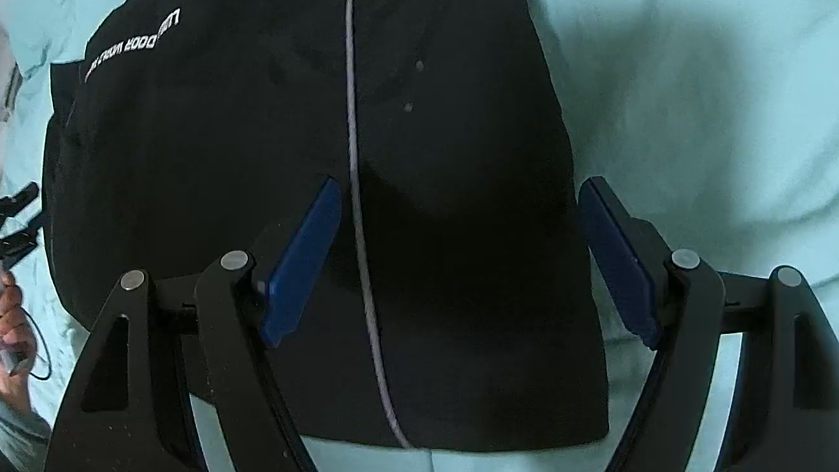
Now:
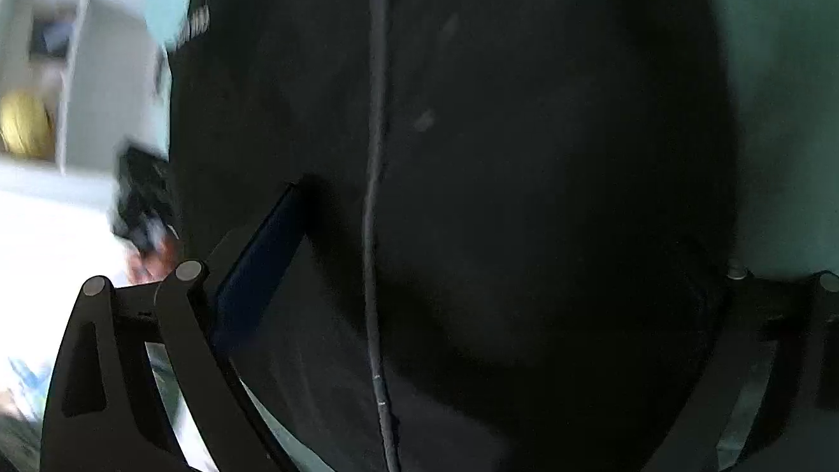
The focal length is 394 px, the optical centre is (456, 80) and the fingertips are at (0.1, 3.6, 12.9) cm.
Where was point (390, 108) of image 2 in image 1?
[359, 109]
